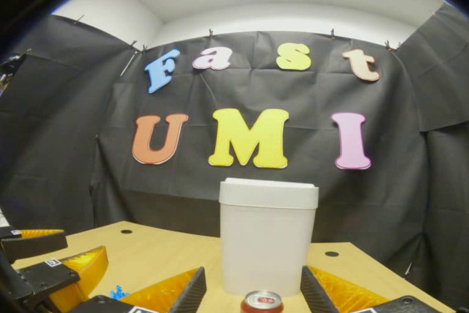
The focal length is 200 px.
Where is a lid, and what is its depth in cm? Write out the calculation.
Pixel: (242, 192)
Edge pixels: (220, 190), (317, 197)
Apparent size = √((317 - 220)² + (197 - 190)²) = 97 px
Actual size ≈ 19.3 cm
Depth = focal length × actual size / apparent size = 200 × 19.3 / 97 = 39.8 cm
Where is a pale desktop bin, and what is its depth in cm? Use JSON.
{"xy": [269, 207], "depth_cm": 37.2}
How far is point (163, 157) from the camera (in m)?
0.874
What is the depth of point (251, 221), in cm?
37.4
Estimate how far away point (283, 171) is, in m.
0.839
